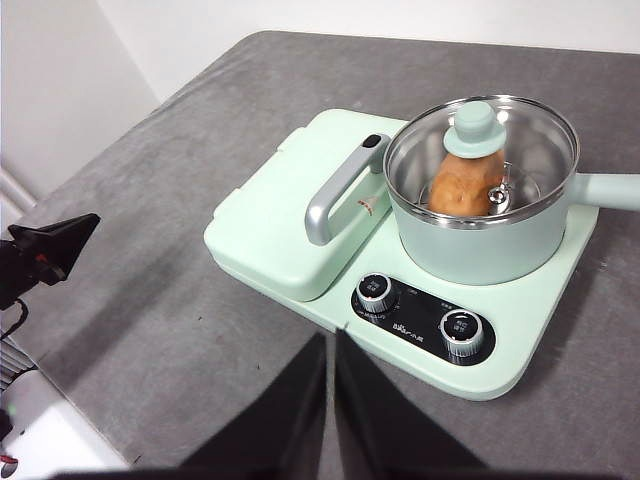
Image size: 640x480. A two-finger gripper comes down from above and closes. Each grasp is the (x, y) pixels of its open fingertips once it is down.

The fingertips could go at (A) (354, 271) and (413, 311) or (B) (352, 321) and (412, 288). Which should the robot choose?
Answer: A

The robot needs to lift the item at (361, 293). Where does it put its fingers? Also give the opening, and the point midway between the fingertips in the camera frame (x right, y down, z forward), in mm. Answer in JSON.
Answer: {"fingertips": [[357, 273], [400, 319]], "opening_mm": 68, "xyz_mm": [46, 53, 419]}

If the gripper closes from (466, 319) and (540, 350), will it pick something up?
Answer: No

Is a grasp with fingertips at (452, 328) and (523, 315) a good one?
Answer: No

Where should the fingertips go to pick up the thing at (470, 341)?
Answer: [[428, 337], [496, 335]]

